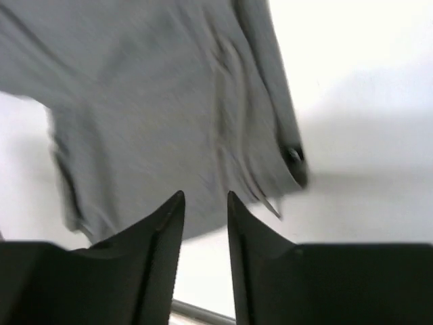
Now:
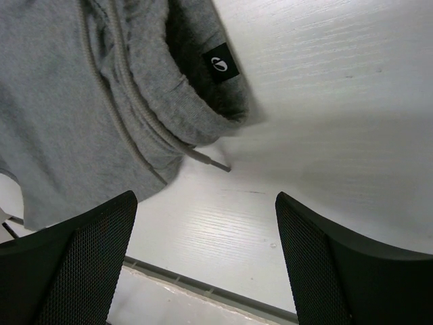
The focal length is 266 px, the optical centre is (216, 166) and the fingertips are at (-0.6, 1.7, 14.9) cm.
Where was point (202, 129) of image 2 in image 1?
[282, 190]
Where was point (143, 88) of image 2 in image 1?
[252, 162]
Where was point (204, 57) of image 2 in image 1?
[284, 147]
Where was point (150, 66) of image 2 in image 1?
[260, 151]
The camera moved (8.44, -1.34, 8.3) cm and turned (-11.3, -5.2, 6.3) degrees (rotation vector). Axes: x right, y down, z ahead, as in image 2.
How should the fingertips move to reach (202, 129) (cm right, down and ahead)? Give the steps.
Match in image 1: (282, 190)
Lens distortion: small
Without the rotation = (282, 190) rotated by (11.3, 5.2, -6.3) degrees = (308, 128)
Disparity in x = 308 - 202 = 106 px
Pixels from centre = 308 - 216 = 92 px
Depth = (focal length × move right - pixels from centre × move ahead) / disparity = (266 × 8.44 - 92 × 8.3) / 106 = (2245.04 - 763.6) / 106 = 1481.44 / 106 = 14.0 cm
Right of the camera = (x - centre x) × depth / focal length = (202 - 216) × 14.0 / 266 = -0.7 cm
Down from the camera = (y - centre y) × depth / focal length = (129 - 166) × 14.0 / 266 = -1.9 cm
From the fingertips = (right, down, depth) - fingertips = (-0.7, -1.9, 14.0) - (-0.6, 1.7, 14.9) = (-0.1, -3.6, -0.9) cm
If I closed now, would that point be between the fingertips? no
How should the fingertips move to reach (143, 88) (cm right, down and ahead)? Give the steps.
Match in image 1: (252, 162)
Lens distortion: small
Without the rotation = (252, 162) rotated by (11.3, 5.2, -6.3) degrees = (275, 103)
Disparity in x = 275 - 143 = 132 px
Pixels from centre = 275 - 216 = 59 px
Depth = (focal length × move right - pixels from centre × move ahead) / disparity = (266 × 8.44 - 59 × 8.3) / 132 = (2245.04 - 489.7) / 132 = 1755.34 / 132 = 13.3 cm
Right of the camera = (x - centre x) × depth / focal length = (143 - 216) × 13.3 / 266 = -3.7 cm
Down from the camera = (y - centre y) × depth / focal length = (88 - 166) × 13.3 / 266 = -3.9 cm
From the fingertips = (right, down, depth) - fingertips = (-3.7, -3.9, 13.3) - (-0.6, 1.7, 14.9) = (-3.1, -5.6, -1.6) cm
If I closed now, would that point be between the fingertips? no
